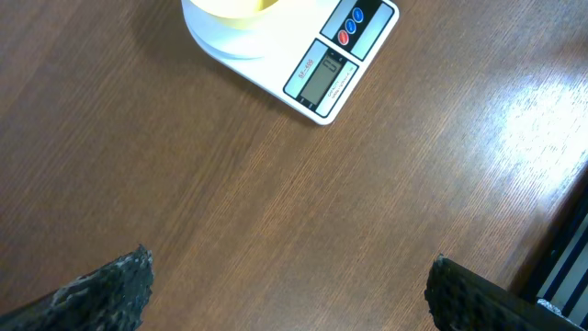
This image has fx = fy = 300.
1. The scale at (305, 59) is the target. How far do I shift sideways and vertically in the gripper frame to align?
right 1.2 cm; up 3.5 cm
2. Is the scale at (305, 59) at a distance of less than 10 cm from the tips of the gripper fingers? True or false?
false
